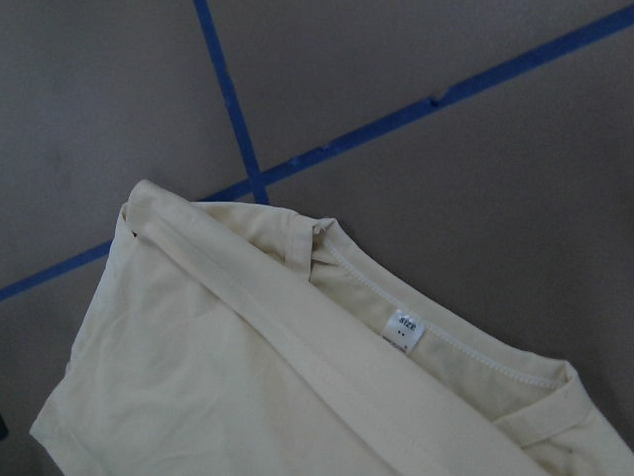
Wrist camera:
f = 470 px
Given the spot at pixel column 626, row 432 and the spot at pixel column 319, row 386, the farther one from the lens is the spot at pixel column 319, row 386.
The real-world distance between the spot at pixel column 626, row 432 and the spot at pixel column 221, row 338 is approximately 243 millimetres.
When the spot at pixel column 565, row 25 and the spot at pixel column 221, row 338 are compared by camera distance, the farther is the spot at pixel column 221, row 338.
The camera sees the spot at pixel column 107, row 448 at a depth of 367 millimetres.
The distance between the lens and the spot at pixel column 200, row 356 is 331 millimetres.
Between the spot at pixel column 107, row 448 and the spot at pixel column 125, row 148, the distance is 236 millimetres.
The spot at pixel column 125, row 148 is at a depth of 365 millimetres.
